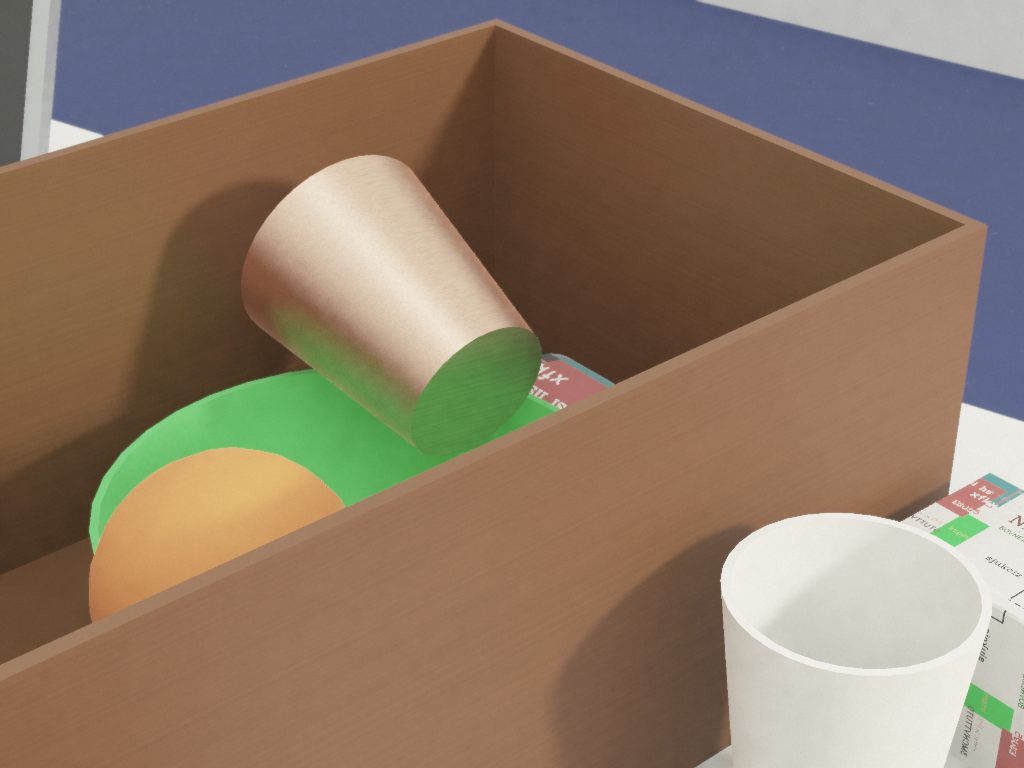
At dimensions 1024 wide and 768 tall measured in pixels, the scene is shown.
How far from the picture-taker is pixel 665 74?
3.00 m

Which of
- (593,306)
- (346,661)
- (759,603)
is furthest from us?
(593,306)

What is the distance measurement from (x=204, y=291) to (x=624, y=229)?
174 millimetres

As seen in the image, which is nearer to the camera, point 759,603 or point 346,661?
point 346,661

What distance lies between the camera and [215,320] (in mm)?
795

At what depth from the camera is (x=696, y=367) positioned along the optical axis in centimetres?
59.2

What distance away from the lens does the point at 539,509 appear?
0.57 metres

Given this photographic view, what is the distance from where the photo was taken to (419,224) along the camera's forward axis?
73.0 centimetres

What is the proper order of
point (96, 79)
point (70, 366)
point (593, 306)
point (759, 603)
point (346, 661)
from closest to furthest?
point (346, 661)
point (759, 603)
point (70, 366)
point (593, 306)
point (96, 79)

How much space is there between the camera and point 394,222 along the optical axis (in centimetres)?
72.6

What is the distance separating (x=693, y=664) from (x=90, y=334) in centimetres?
27.0

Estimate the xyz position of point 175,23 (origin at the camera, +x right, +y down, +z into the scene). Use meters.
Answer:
(-0.547, -0.586, 3.175)

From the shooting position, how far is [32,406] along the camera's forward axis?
75.1 cm

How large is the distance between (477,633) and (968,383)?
1.72 m

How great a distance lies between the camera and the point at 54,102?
9.488 ft

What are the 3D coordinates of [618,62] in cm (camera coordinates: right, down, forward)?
(16.6, -50.0, 303.9)

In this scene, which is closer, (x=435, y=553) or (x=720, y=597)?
(x=435, y=553)

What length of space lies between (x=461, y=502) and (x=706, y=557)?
4.83 inches

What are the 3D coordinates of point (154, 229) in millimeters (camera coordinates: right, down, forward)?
(-138, -60, 756)

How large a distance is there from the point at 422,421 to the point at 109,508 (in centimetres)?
11.7

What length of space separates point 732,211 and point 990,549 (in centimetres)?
16.9

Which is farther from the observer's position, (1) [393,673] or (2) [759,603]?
(2) [759,603]

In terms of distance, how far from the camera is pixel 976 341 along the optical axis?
2.29 metres
